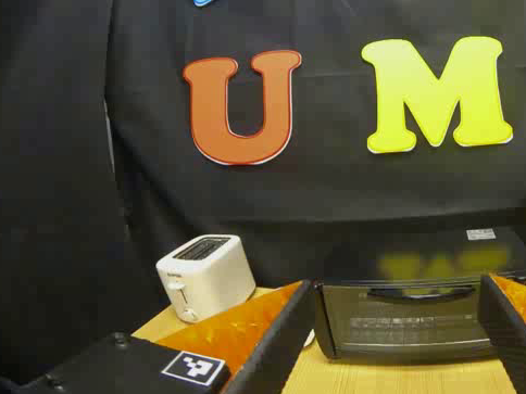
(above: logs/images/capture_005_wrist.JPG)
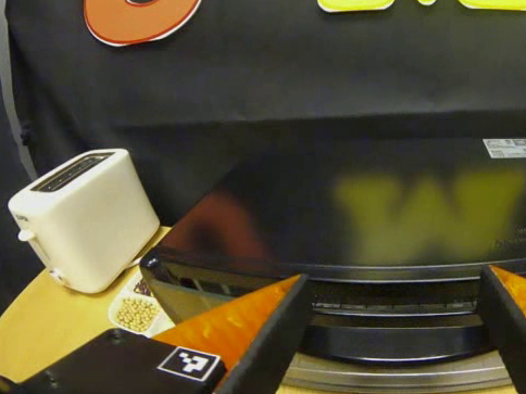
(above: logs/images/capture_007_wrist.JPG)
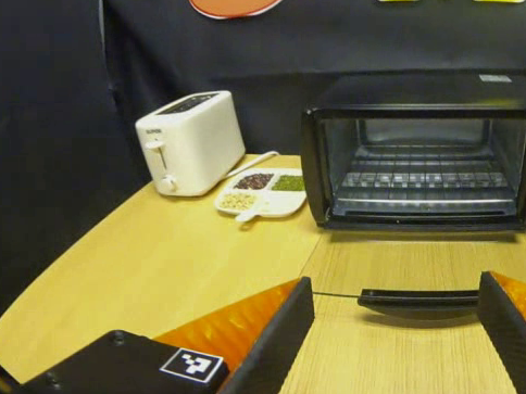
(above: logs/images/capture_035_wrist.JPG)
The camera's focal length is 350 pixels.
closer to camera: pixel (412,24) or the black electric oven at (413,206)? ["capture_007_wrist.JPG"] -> the black electric oven at (413,206)
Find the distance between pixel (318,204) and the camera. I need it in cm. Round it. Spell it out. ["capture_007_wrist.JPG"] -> twenty-two centimetres
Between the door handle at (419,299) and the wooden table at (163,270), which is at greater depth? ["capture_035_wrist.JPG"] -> the wooden table
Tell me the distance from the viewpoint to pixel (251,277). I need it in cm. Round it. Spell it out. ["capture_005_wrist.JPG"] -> eighty centimetres
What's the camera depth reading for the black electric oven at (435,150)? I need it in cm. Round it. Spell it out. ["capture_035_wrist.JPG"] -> fifty-two centimetres
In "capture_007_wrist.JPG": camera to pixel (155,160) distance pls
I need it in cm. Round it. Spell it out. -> fifty-seven centimetres
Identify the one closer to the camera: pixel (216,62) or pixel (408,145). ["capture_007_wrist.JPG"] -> pixel (408,145)
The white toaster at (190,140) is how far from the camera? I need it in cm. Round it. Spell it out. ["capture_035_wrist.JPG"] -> fifty-eight centimetres
